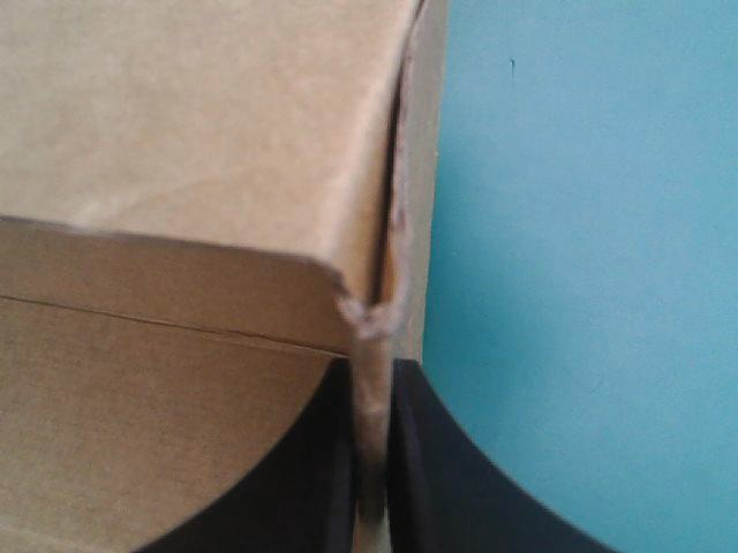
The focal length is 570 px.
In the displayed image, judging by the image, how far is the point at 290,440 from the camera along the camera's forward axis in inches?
3.39

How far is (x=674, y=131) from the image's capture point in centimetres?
23.6

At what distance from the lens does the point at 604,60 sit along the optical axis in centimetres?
24.1

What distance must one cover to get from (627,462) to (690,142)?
13.5 centimetres

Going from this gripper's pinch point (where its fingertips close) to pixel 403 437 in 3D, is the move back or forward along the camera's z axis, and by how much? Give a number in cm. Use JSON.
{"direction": "back", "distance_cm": 3.4}

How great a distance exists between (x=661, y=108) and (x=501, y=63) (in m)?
0.068

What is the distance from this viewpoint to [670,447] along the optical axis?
23.7 cm

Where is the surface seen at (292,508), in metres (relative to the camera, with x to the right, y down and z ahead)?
(-0.009, 0.031, 0.068)

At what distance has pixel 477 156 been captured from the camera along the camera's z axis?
250 mm

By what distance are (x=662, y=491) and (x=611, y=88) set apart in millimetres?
169

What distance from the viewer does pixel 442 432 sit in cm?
8.8

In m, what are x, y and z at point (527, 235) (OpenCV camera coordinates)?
(0.069, -0.006, 0.247)

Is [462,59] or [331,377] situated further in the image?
[462,59]

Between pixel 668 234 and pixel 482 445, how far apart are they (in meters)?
0.119

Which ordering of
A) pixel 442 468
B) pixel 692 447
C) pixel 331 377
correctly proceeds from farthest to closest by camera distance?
1. pixel 692 447
2. pixel 331 377
3. pixel 442 468

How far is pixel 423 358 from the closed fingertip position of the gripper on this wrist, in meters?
0.136

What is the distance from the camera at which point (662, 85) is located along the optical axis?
23.7 centimetres

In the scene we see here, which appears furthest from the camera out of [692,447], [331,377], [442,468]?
[692,447]

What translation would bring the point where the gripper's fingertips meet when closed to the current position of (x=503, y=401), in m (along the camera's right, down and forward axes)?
(0.058, 0.034, 0.127)

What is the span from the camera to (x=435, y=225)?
25.4 centimetres

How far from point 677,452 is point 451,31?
7.94 inches

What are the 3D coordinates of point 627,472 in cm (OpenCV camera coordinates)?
(10.9, 9.3, 24.0)

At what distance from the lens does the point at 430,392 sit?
0.335 ft

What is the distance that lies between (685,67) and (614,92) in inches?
1.14

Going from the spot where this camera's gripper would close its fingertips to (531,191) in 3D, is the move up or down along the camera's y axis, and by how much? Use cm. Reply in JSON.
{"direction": "up", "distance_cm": 5.7}
